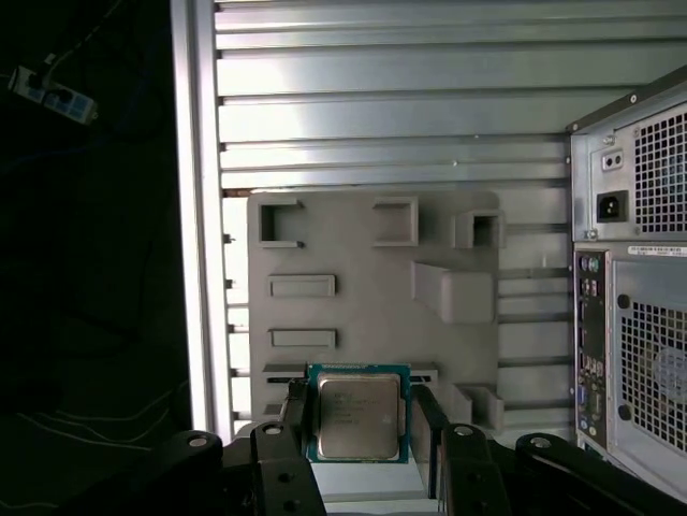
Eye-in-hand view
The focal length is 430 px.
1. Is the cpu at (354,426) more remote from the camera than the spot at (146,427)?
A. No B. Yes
A.
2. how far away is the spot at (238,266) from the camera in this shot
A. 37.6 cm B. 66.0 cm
A.
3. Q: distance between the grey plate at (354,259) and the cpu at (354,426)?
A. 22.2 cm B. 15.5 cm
A.
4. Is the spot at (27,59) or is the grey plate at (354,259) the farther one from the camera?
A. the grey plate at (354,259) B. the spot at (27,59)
B.
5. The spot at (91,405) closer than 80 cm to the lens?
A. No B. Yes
A.
